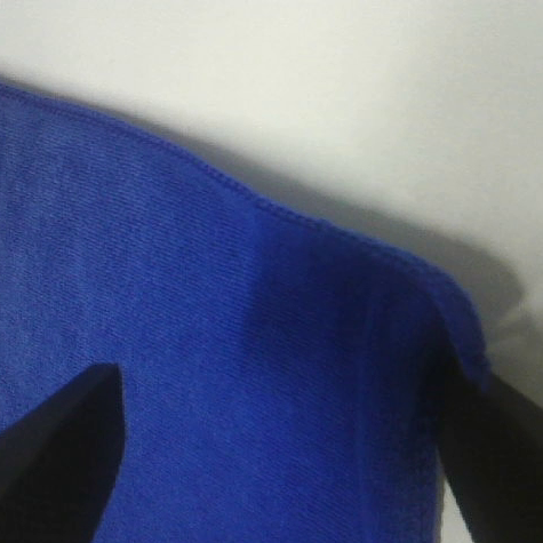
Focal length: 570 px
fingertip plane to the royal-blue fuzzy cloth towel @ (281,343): 20 millimetres
